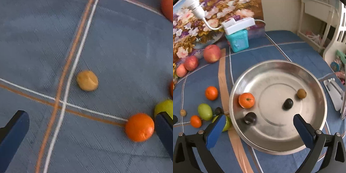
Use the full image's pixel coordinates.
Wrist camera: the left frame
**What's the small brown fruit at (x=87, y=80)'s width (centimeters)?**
About 3.0 centimeters.

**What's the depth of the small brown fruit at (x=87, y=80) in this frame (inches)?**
Estimated at 7.2 inches.

